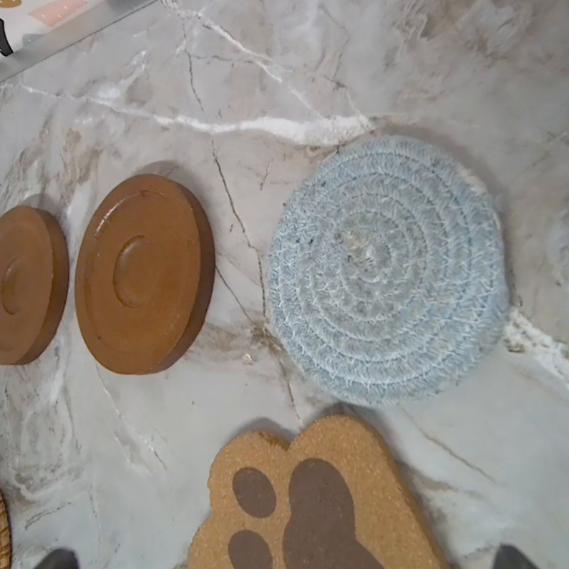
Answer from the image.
Check whether the width of the blue woven round is under 5 inches. Answer: yes
Give me the range from the camera to the blue woven round. [inches] Answer: 7.7
